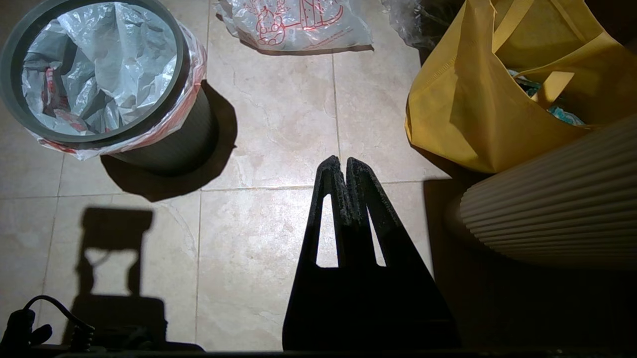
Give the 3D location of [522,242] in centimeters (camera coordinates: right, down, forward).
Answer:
(29.7, 9.1, 46.9)

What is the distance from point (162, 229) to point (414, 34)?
0.711 metres

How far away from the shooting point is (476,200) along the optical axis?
0.552 metres

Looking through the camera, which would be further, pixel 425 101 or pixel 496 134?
pixel 425 101

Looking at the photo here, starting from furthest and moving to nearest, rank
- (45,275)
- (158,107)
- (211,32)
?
1. (211,32)
2. (45,275)
3. (158,107)

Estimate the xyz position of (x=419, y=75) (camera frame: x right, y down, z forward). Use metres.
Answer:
(0.207, -0.218, 0.670)

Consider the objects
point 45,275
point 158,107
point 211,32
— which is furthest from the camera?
point 211,32

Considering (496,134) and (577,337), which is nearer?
(496,134)

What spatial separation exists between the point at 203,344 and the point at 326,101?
56.5 cm

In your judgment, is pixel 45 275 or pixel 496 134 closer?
pixel 496 134

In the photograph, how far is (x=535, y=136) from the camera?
1.487 feet

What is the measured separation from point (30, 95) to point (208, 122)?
0.875ft

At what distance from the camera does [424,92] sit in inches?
25.76

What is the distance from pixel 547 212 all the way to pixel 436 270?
0.987ft

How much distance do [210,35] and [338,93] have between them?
35.1 cm

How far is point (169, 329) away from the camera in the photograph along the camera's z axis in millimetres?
613

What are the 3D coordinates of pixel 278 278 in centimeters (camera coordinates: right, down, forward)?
(-8.4, 19.6, 64.2)

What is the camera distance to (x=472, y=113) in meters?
0.561

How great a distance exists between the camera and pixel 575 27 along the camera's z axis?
0.440 metres

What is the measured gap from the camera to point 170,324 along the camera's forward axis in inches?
24.20

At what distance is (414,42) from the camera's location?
0.768 meters

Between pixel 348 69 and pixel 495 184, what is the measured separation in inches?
16.87

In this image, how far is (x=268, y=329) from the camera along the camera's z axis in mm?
617
